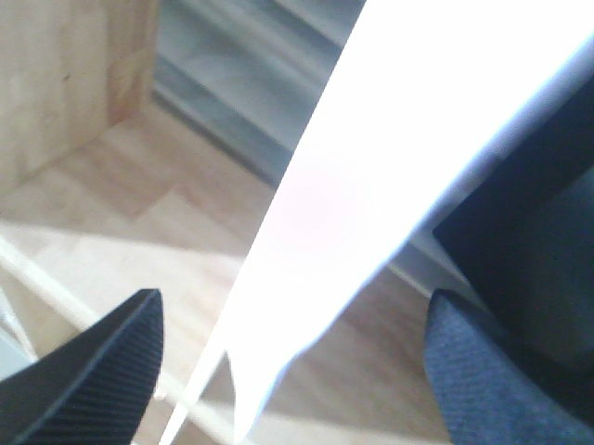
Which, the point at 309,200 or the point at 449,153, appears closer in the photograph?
the point at 449,153

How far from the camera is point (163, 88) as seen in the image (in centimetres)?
79.2

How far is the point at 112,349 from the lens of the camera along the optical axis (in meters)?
0.085

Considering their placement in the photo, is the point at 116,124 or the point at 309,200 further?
the point at 116,124

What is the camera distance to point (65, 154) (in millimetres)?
605

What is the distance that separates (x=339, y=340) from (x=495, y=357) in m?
0.501

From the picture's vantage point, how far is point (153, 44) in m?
0.625

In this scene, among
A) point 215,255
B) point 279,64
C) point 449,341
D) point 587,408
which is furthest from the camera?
point 279,64

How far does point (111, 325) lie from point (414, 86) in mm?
74

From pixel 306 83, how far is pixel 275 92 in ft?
0.177

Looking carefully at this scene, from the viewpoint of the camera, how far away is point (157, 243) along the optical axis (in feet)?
1.912

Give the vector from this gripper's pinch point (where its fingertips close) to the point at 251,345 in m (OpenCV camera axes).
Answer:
(-0.020, 0.031, 0.081)

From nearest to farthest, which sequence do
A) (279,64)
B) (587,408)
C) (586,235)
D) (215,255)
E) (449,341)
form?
1. (587,408)
2. (449,341)
3. (586,235)
4. (215,255)
5. (279,64)

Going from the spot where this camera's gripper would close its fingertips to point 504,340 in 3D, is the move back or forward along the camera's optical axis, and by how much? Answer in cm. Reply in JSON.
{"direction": "back", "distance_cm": 2.7}

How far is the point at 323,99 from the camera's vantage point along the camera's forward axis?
102mm

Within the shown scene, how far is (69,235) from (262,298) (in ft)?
1.556

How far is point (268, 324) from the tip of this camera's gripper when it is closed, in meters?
0.045

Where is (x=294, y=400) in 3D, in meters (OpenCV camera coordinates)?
(-0.003, 0.216, 0.513)

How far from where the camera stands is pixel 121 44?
22.39 inches

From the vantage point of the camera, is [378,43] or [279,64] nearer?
[378,43]

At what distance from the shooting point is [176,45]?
0.748 m

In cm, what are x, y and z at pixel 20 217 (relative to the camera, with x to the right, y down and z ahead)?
(-32.8, 1.2, 54.9)

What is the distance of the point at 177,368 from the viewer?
511 millimetres

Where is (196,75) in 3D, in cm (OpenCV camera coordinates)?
(-16.5, -21.5, 75.1)

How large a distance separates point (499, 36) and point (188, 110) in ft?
2.488

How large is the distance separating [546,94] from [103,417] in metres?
0.090

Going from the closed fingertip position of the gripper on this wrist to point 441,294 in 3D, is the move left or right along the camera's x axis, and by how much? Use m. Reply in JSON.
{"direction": "right", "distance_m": 0.046}
